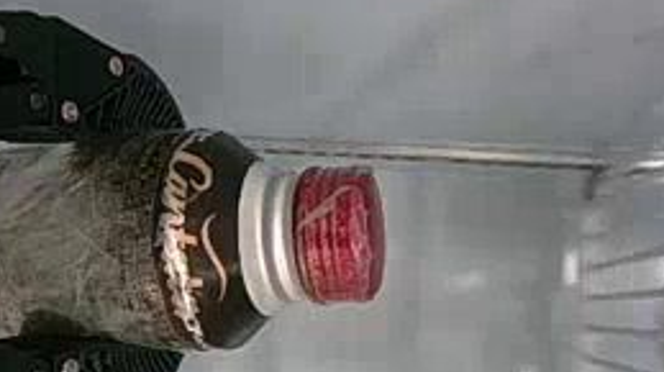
Sweeping across the picture rightward, which of the dark-labelled red-capped bottle located at (149, 239) or the red cap located at (339, 206) gets touched first?
=> The dark-labelled red-capped bottle
Turn this picture upside down. Is the red cap located at (339, 206) then on the left or right of the dark-labelled red-capped bottle located at (149, 239)?
=> Left
